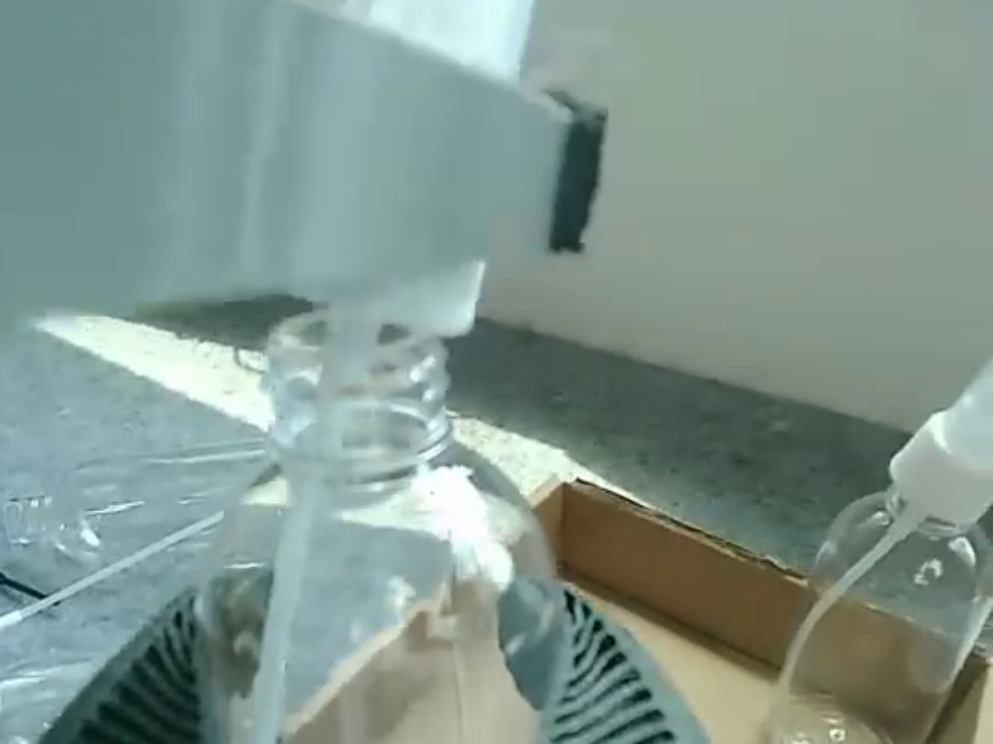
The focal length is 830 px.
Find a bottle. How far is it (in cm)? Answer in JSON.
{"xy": [407, 554], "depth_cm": 9.4}
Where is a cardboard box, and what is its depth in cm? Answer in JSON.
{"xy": [703, 604], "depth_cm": 29.2}
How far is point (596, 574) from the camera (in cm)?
31.9
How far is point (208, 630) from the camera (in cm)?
10.1
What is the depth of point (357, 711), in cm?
9.4
